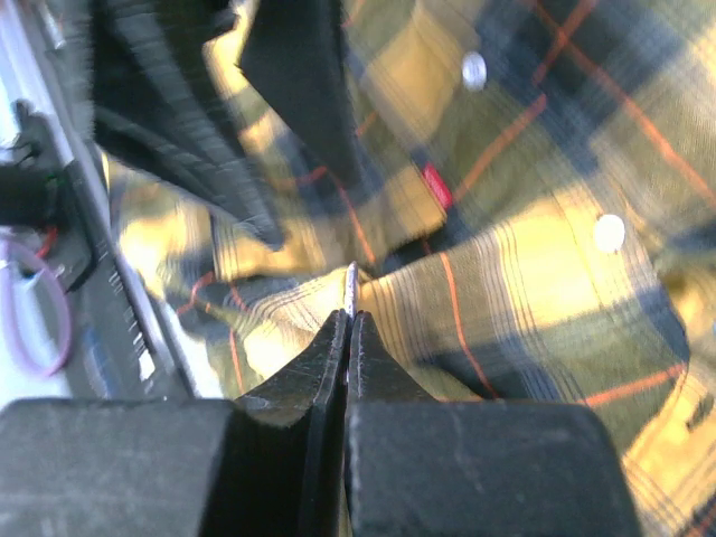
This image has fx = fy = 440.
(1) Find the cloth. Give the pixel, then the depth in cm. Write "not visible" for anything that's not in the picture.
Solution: (538, 280), 18.9 cm
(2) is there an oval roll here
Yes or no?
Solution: No.
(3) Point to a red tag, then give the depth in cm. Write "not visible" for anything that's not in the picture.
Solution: (436, 185), 22.8 cm
